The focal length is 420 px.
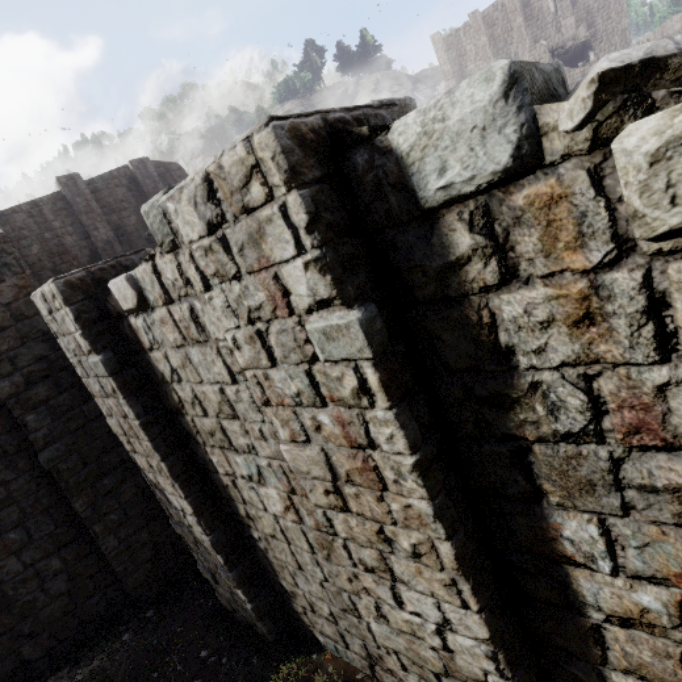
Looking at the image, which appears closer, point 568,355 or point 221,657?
point 568,355

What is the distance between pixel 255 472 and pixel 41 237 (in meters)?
25.9

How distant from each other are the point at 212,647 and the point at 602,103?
8.51 metres

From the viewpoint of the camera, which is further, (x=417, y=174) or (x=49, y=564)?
(x=49, y=564)

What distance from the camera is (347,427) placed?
9.13 ft

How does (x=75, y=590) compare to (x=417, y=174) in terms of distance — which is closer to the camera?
(x=417, y=174)

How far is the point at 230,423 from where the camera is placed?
4712mm

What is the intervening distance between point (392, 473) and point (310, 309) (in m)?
1.19

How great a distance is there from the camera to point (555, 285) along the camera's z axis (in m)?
2.02

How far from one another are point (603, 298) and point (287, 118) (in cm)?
173

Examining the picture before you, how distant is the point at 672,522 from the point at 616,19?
226 feet

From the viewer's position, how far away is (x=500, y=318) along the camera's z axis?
2.25 metres

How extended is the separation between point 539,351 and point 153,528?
29.2 ft

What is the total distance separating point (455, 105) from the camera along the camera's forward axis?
6.12 ft

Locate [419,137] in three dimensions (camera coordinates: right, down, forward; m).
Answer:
(0.37, -0.96, 2.02)

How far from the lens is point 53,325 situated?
5737 mm

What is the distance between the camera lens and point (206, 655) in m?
6.93

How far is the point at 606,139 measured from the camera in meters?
1.67

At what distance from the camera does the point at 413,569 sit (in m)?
3.10

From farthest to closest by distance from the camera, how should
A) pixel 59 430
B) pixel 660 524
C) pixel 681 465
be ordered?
pixel 59 430 > pixel 660 524 > pixel 681 465

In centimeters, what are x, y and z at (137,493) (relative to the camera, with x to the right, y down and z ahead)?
(-415, 310, 833)

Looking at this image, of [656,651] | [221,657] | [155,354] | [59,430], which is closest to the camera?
[656,651]

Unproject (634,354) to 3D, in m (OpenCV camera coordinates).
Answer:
(1.32, 0.06, 1.95)
